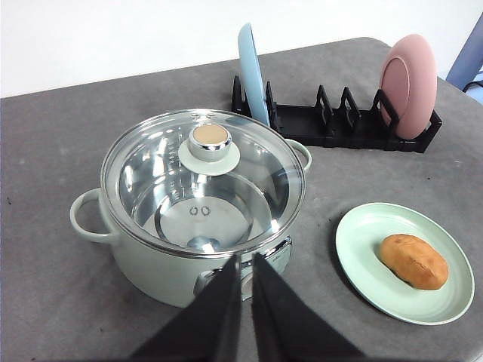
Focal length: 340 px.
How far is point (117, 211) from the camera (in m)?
0.37
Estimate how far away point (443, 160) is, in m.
0.72
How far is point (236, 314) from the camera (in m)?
0.10
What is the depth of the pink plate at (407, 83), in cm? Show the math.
Actual size ≈ 19.3 cm
Edge pixels: (408, 35), (408, 139)
Size in the image = 139 - 35 = 104 px
Distance from the camera = focal length * actual size / size in the image = 340 * 19.3 / 104 = 63.1 cm
